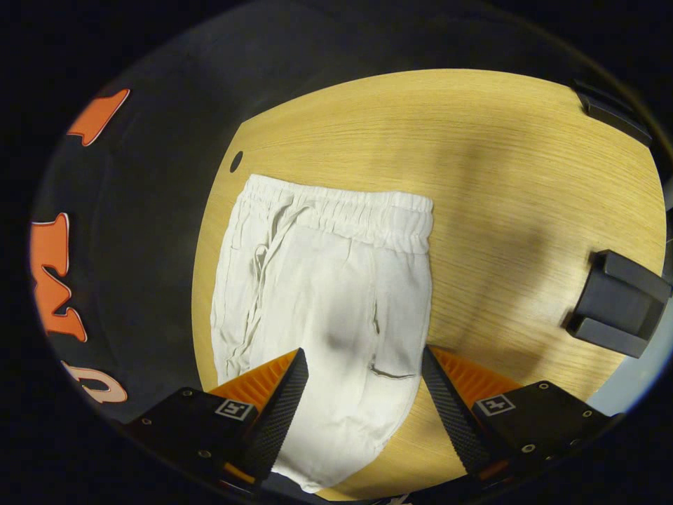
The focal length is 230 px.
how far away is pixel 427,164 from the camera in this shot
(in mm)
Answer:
~152 millimeters
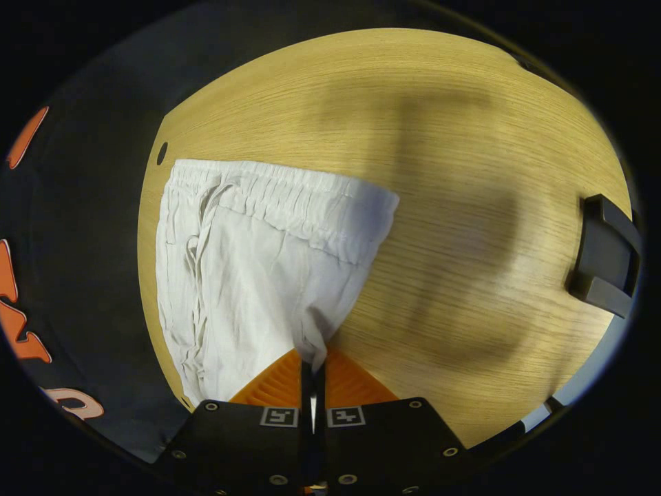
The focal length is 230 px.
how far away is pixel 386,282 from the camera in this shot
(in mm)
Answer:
~118 millimeters
